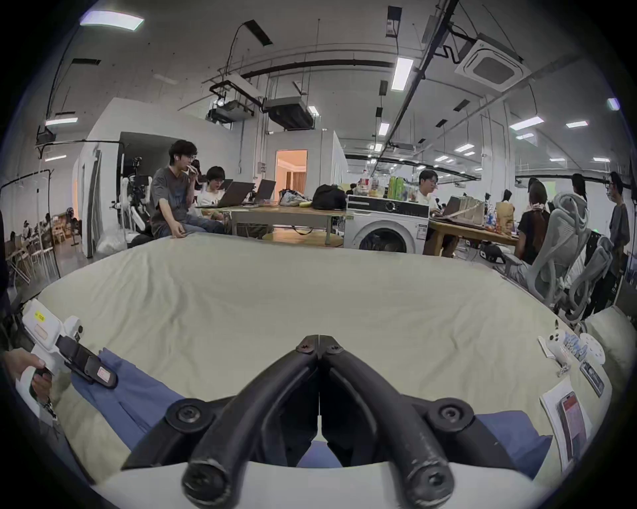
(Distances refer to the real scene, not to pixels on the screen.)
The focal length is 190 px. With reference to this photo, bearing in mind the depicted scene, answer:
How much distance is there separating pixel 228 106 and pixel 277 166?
266.4 centimetres

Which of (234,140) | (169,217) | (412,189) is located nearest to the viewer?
(169,217)

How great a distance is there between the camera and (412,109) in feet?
18.093

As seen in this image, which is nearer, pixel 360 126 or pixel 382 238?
pixel 382 238

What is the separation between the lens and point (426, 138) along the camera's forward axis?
21.394 ft

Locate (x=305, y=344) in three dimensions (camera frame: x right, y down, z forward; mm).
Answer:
(-7, 47, 92)

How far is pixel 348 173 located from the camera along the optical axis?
7.719m

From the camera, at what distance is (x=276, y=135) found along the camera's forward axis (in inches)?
217.15

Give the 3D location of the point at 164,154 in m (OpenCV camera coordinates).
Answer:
(-4.106, -2.672, 3.454)

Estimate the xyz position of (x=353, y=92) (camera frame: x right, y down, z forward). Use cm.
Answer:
(130.4, -608.2, 529.4)

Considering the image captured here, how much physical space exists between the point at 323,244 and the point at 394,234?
0.552 metres

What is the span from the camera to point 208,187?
1762 mm

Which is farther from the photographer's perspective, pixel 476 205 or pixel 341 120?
pixel 341 120

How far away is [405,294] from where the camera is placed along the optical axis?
505 mm

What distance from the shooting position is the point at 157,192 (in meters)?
1.061

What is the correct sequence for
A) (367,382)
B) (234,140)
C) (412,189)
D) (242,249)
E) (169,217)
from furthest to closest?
1. (234,140)
2. (412,189)
3. (169,217)
4. (242,249)
5. (367,382)

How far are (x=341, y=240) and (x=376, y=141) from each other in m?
7.744

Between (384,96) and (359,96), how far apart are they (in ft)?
3.211

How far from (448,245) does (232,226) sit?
2290mm

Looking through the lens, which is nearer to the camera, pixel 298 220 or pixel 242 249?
pixel 242 249

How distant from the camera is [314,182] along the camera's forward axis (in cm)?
591.5

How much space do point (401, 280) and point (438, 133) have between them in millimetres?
9363

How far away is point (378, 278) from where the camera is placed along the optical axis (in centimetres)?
61.3
